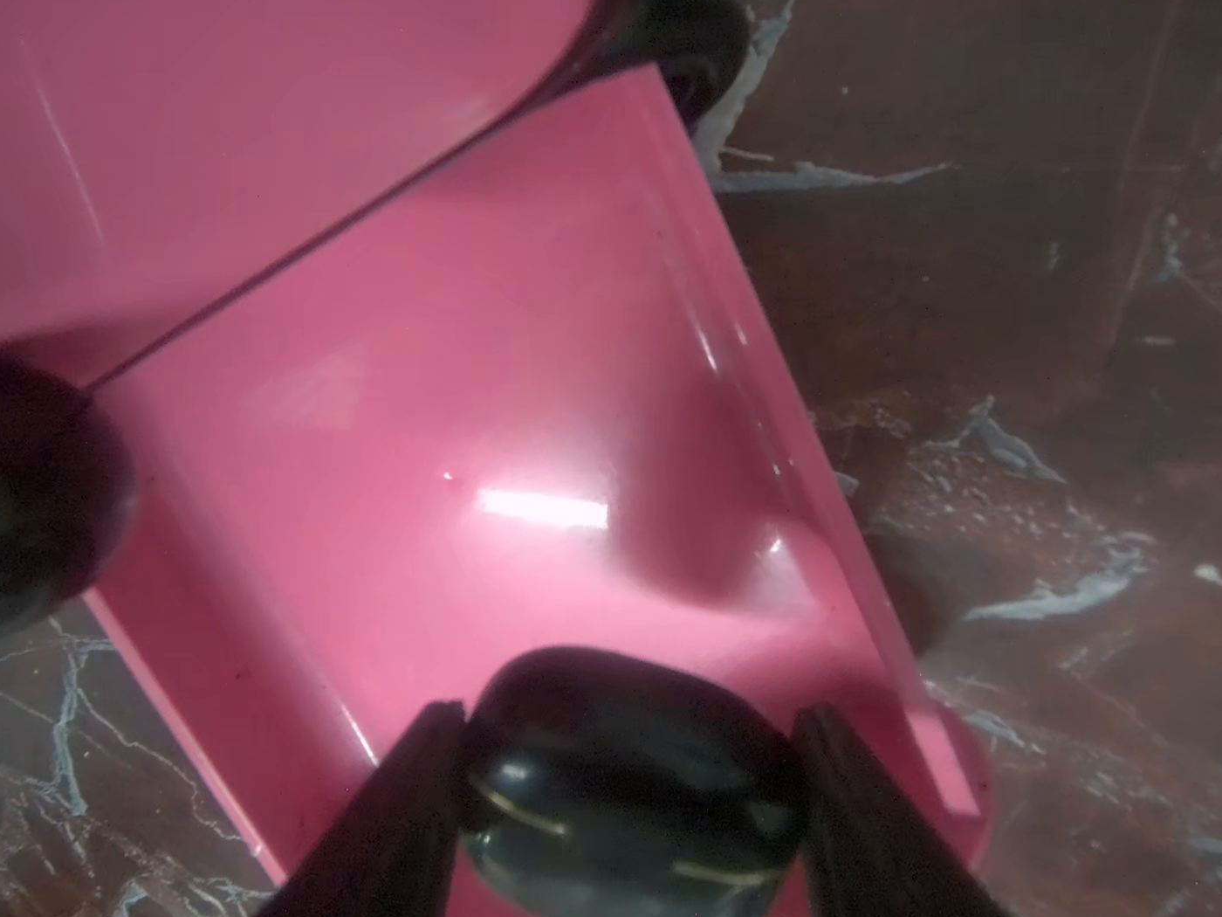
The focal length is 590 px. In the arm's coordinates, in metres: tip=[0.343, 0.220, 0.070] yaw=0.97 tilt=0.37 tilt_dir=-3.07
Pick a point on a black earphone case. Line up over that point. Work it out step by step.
Black earphone case: at (627, 796)
Going straight down, the gripper lands at: (627, 731)
Offset right in the picture ≈ 0.004 m
Offset up in the picture ≈ 0.001 m
Picture right, in the arm's axes = (cos(yaw), sin(yaw)) = (cos(0.97), sin(0.97)) = (0.565, 0.825)
Picture up, in the arm's axes = (-sin(yaw), cos(yaw)) = (-0.825, 0.565)
Move = offset right × picture right + offset up × picture up = 0.004 × (0.565, 0.825) + 0.001 × (-0.825, 0.565) = (0.001, 0.004) m
Target = tip + move = (0.343, 0.220) + (0.001, 0.004) = (0.344, 0.224) m
Length of the move = √(0.001² + 0.004²) = 0.004 m
Lined up already (within 0.02 m)? 0.004 < 0.02, so yes
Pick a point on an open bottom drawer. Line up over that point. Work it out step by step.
Open bottom drawer: at (435, 443)
Going straight down, the gripper lands at: (627, 731)
Offset right in the picture ≈ -0.061 m
Offset up in the picture ≈ 0.030 m
Picture right, in the arm's axes = (cos(yaw), sin(yaw)) = (cos(0.97), sin(0.97)) = (0.565, 0.825)
Picture up, in the arm's axes = (-sin(yaw), cos(yaw)) = (-0.825, 0.565)
Move = offset right × picture right + offset up × picture up = -0.061 × (0.565, 0.825) + 0.030 × (-0.825, 0.565) = (-0.059, -0.033) m
Target = tip + move = (0.343, 0.220) + (-0.059, -0.033) = (0.284, 0.187) m
Length of the move = √((-0.059)² + (-0.033)²) = 0.068 m
Lined up already (within 0.02 m)? 0.068 ≥ 0.02, so no
